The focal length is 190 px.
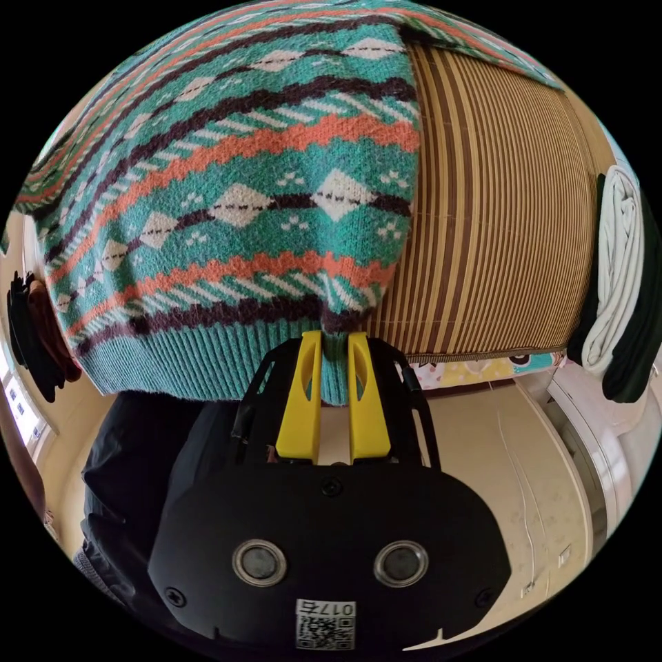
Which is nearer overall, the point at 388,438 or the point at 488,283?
the point at 388,438

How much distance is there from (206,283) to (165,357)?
0.337 ft

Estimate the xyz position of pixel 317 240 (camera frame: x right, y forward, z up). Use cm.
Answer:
(-0.9, 12.2, 6.6)

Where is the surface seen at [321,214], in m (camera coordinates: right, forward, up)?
(-0.006, 0.112, 0.080)

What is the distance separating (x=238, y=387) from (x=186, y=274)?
0.113 meters

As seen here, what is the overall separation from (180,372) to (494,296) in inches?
13.04

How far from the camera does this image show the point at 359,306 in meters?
0.122

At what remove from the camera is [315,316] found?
0.483 feet

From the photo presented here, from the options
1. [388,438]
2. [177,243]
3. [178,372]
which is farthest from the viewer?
[178,372]

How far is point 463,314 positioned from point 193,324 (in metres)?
0.250

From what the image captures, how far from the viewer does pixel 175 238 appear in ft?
0.355

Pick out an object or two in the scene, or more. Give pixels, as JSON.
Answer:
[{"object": "striped mat", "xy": [496, 207]}]

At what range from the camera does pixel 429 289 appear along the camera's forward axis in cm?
15.2

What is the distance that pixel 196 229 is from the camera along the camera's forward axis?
0.108 metres

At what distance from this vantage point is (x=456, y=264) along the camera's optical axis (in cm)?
13.9

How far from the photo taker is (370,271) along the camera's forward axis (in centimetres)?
11.2

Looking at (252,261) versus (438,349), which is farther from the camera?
(438,349)

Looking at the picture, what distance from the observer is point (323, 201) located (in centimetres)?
10.4
